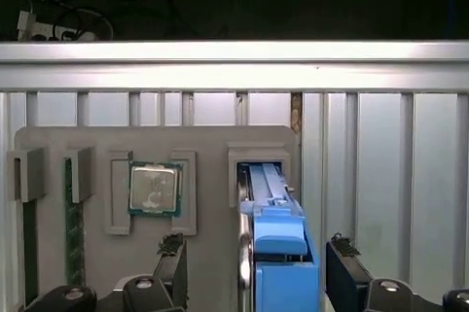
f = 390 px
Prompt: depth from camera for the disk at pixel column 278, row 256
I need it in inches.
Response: Roughly 5.0 in.

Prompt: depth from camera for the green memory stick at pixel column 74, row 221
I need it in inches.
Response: Roughly 10.6 in.

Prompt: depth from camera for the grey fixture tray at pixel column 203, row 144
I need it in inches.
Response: Roughly 10.9 in.

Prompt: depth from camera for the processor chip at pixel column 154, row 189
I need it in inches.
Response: Roughly 10.5 in.

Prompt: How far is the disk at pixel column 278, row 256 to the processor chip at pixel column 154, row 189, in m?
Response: My estimate is 0.155 m.

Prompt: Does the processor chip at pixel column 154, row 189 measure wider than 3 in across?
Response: no

